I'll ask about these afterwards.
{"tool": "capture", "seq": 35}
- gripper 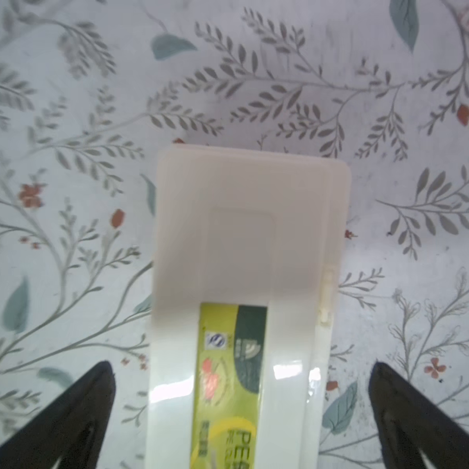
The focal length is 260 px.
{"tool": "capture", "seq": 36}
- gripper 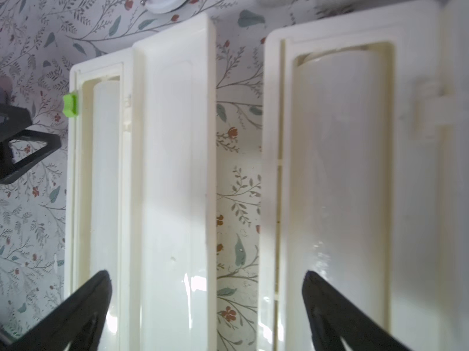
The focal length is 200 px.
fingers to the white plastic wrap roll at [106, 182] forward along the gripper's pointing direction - 108 mm.
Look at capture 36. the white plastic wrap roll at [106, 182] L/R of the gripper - Left.
